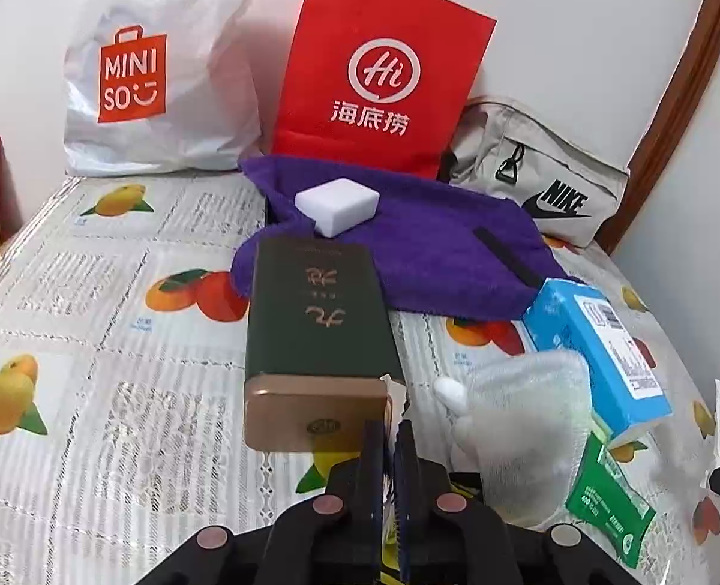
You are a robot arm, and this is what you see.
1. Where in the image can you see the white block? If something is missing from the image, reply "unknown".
column 338, row 204
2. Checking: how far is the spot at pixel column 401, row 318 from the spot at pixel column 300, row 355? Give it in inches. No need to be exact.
approximately 6 in
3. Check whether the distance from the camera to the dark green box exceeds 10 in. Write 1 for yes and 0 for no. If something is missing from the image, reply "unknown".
0
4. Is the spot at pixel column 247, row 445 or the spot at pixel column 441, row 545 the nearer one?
the spot at pixel column 441, row 545
